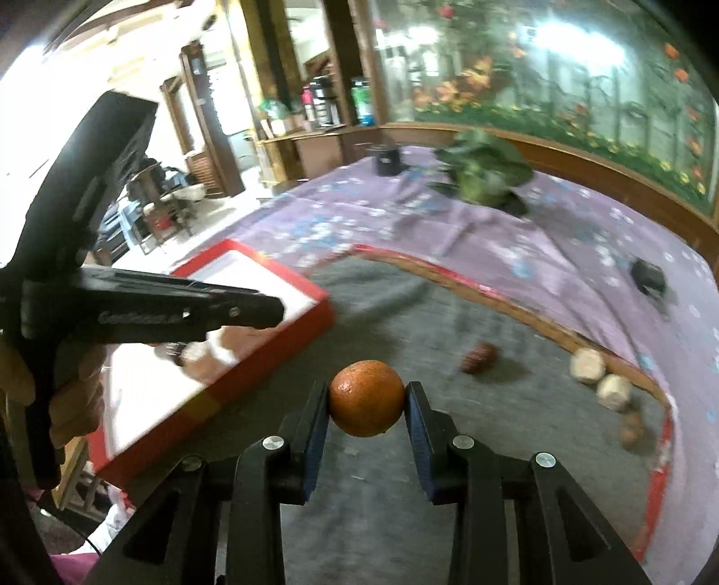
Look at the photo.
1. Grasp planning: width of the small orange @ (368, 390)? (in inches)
Probably around 1.2 inches.
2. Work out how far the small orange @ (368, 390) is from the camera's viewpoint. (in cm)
About 10.6 centimeters from the camera.
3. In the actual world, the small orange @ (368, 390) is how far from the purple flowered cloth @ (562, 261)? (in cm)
It comes to 26.1 centimeters.
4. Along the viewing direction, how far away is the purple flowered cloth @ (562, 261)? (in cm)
I'd say 23.3 centimeters.
